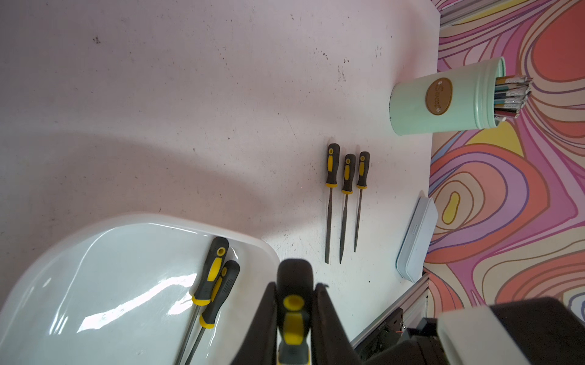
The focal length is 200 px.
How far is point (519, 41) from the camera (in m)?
0.493
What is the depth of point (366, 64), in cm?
35.8
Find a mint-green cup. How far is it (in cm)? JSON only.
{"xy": [421, 110], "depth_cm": 37.6}
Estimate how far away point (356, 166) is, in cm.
36.3
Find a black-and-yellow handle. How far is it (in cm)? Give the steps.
Pixel: (334, 147)
Opposite edges: (331, 187), (334, 143)
Span in the image = sqrt((334 - 331)**2 + (187 - 143)**2) = 44 px
True span ~ 6.2 cm
Depth = focal length * true span / span in the image = 200 * 6.2 / 44 = 28.2 cm
